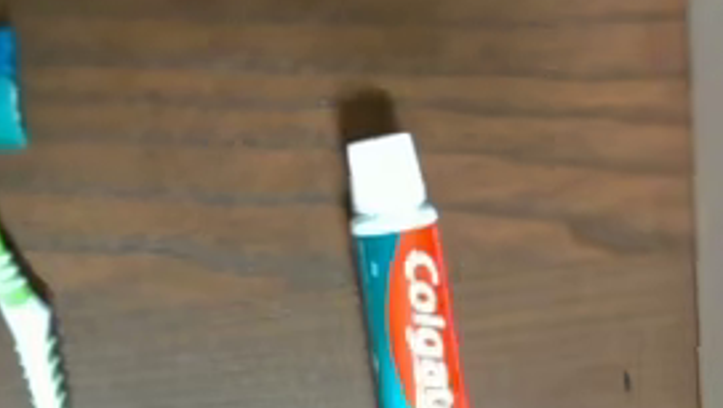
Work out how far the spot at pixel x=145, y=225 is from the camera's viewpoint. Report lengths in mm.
225 mm, roughly.
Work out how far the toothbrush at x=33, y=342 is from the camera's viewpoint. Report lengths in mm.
207 mm, roughly.
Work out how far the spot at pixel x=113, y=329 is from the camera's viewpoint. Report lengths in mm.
222 mm, roughly.
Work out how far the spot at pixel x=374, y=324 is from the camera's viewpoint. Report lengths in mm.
224 mm, roughly.
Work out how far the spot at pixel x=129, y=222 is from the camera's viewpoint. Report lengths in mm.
224 mm, roughly.
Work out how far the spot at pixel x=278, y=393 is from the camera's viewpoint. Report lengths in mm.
233 mm, roughly.
